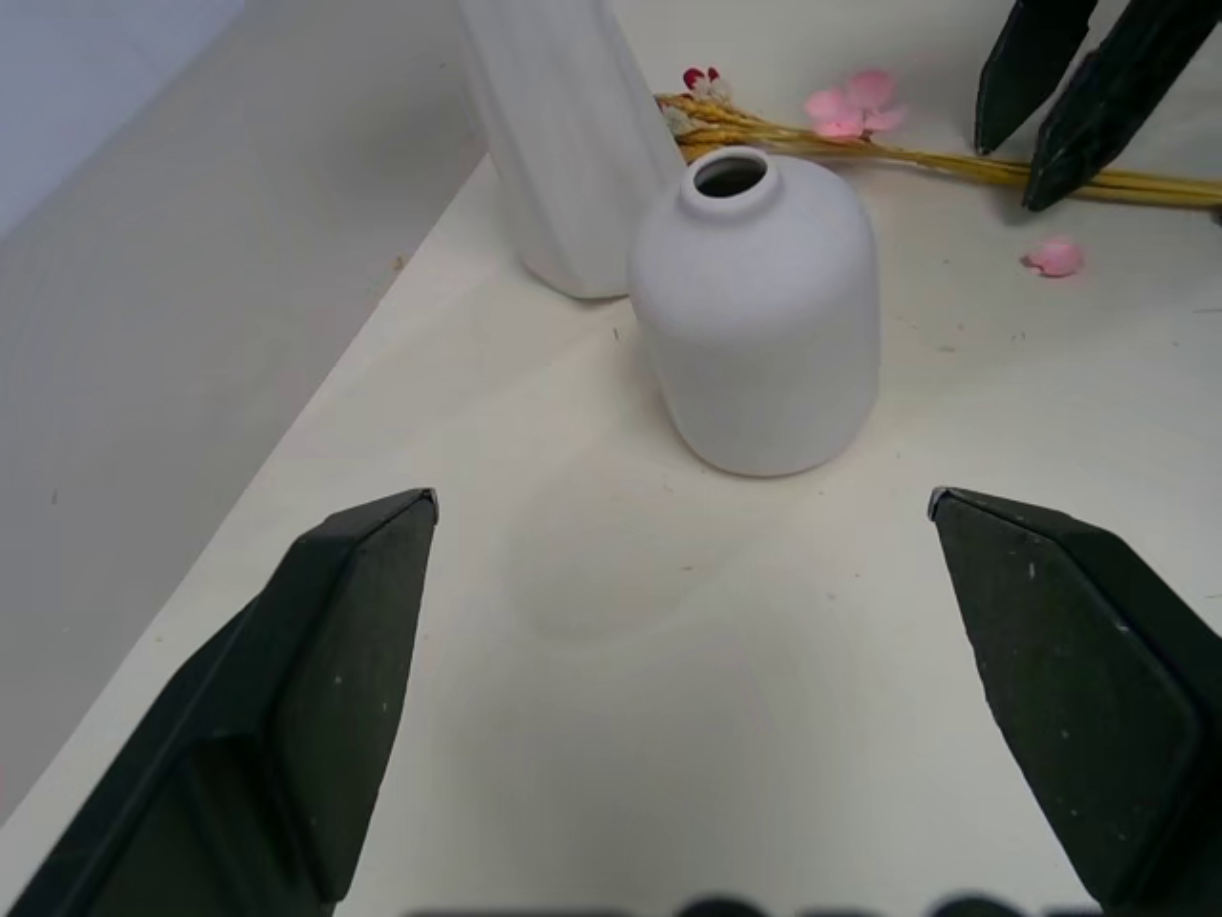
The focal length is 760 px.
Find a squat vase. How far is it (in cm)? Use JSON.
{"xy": [758, 308], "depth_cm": 14.9}
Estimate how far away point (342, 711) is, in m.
0.068
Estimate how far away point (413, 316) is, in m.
0.271
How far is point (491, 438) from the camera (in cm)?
22.9
